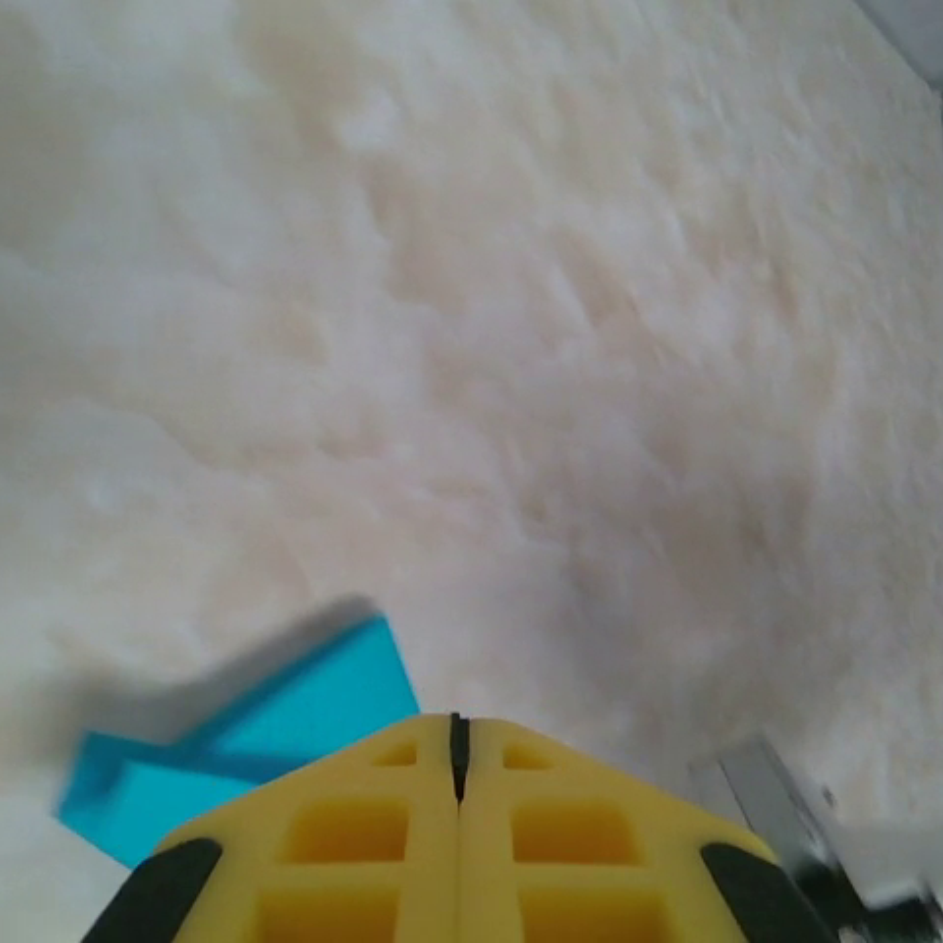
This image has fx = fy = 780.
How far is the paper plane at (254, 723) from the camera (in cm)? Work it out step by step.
True size ≈ 8.0 cm
Opposite edges: (65, 825), (395, 647)
Size in the image = √((395 − 65)² + (825 − 647)²) = 375 px
Distance from the camera = focal length × true size ÷ size in the image = 780 × 8.0 ÷ 375 = 16.6 cm
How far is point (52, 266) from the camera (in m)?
0.152
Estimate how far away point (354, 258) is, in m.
0.204
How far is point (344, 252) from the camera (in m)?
0.202
